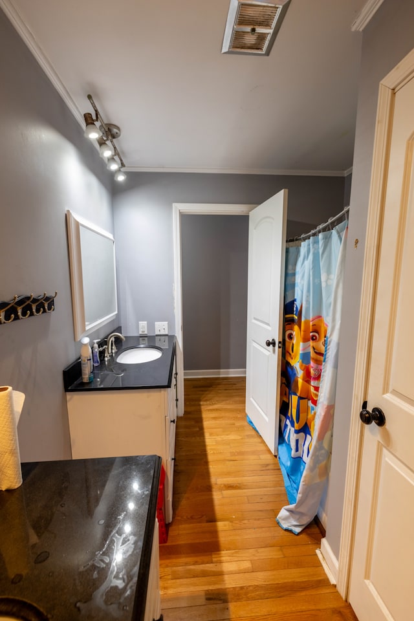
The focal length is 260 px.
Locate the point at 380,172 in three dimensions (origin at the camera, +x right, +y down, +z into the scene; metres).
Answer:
(0.61, -0.49, 0.92)

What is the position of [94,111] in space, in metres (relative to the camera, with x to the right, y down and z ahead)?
(-0.69, -1.22, 1.59)

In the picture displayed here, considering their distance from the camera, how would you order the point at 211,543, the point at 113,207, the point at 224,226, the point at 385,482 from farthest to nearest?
1. the point at 224,226
2. the point at 113,207
3. the point at 211,543
4. the point at 385,482

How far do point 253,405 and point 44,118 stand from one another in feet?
8.23

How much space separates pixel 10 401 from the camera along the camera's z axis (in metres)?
0.69

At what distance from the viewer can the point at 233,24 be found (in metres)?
1.01

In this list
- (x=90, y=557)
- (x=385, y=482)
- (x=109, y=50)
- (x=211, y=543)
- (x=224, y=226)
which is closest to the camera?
(x=90, y=557)

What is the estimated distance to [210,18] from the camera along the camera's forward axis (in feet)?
3.34

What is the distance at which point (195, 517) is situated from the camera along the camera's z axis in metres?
1.57

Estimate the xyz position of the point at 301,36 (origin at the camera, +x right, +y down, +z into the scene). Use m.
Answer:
(0.40, -1.15, 1.09)

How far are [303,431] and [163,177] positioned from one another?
7.86ft

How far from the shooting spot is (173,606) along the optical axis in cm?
115

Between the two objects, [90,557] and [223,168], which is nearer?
[90,557]

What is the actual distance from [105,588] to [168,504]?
3.86 ft

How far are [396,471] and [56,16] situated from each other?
6.86 feet

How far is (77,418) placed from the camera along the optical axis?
1.44 metres

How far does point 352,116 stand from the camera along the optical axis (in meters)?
1.61

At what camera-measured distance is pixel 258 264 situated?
2318 mm

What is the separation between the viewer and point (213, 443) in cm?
225

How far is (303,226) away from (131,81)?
1826mm

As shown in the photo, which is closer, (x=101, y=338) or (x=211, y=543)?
(x=211, y=543)

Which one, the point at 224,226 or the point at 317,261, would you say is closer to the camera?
the point at 317,261

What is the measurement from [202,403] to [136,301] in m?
1.39
